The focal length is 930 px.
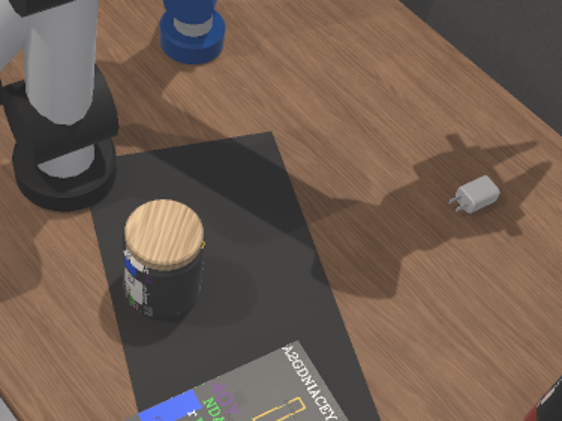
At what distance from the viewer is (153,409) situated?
900mm

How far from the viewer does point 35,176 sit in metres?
1.01

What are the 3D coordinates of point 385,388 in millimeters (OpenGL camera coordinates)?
(108, -185, -960)

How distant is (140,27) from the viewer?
1212 millimetres

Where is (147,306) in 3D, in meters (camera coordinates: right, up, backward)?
(-0.138, -0.099, -0.948)

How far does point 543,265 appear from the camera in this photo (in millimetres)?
1076

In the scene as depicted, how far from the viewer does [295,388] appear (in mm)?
934

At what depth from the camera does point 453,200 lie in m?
1.10

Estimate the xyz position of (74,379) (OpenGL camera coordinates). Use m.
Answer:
(-0.209, -0.171, -0.918)

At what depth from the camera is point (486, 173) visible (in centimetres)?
114.5

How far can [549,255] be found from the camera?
108.6cm

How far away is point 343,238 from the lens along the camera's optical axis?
106.1cm
